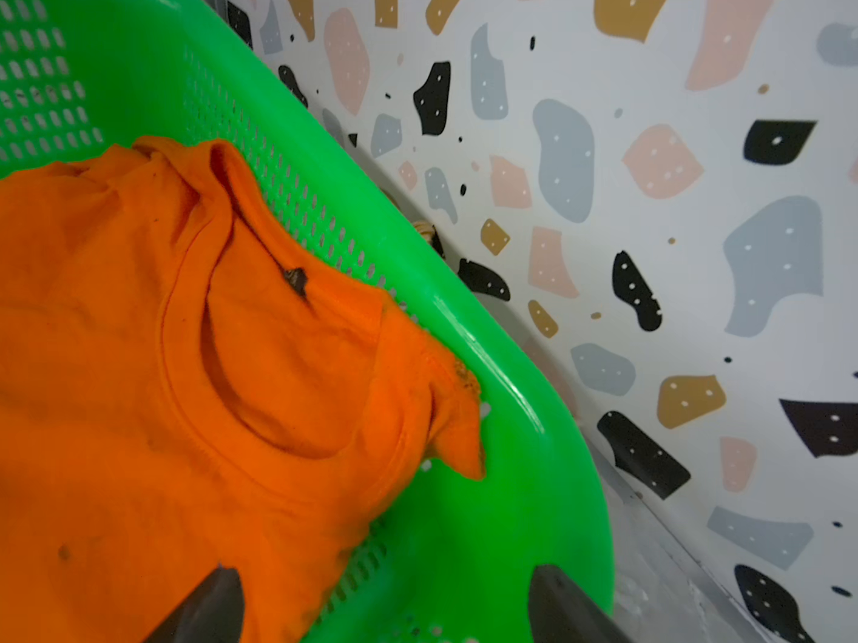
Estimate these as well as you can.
sideways move to the orange t-shirt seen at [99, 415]: 12.9 cm to the left
sideways alignment to the green basket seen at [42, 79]: 19.3 cm to the left
gripper-frame vertical shift to the green basket: 11.4 cm up
axial distance tip to the green basket: 19.9 cm
